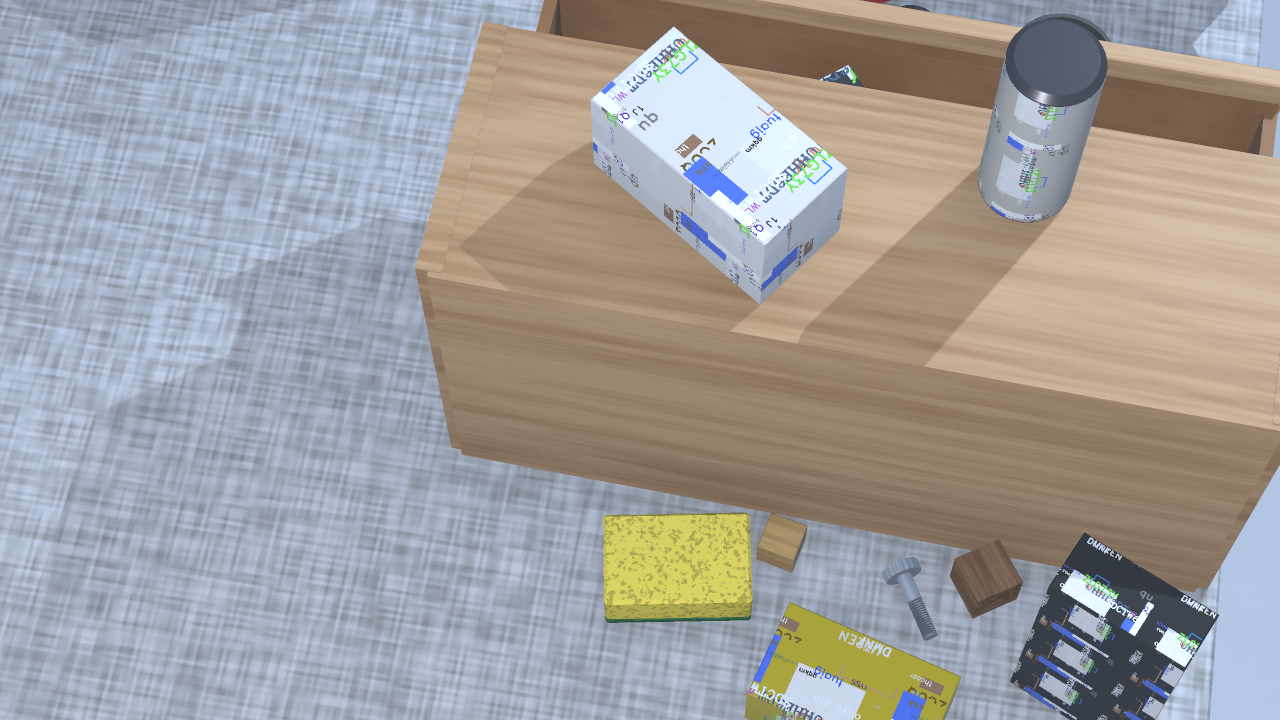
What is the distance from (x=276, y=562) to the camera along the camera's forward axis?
5.149ft

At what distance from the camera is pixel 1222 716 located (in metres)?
2.318

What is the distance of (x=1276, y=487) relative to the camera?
241.7cm

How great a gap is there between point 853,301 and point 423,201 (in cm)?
42.5

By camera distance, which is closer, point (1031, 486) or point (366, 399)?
point (1031, 486)

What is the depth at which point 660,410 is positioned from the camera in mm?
1470

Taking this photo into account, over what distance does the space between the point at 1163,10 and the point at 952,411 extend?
49.0 centimetres

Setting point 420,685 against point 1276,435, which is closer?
point 1276,435

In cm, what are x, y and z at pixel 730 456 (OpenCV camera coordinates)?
(5.6, 6.0, 151.1)

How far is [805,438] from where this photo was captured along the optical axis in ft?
4.799

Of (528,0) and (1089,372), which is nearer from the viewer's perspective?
(1089,372)

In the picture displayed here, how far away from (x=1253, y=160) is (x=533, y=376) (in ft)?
1.432

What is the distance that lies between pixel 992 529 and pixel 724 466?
0.564ft

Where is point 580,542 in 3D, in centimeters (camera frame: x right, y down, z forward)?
(-3.8, 11.7, 157.3)

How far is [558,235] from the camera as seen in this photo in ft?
4.526

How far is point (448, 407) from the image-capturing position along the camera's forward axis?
1542 millimetres

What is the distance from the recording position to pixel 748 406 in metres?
1.438
